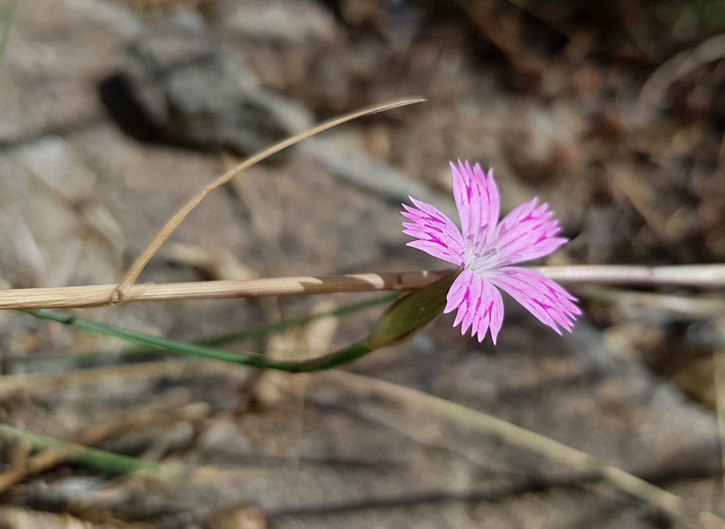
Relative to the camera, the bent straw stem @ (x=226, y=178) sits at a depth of 6.6 cm.
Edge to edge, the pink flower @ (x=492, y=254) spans 2.3 cm.
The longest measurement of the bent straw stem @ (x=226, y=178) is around 3.7 cm.
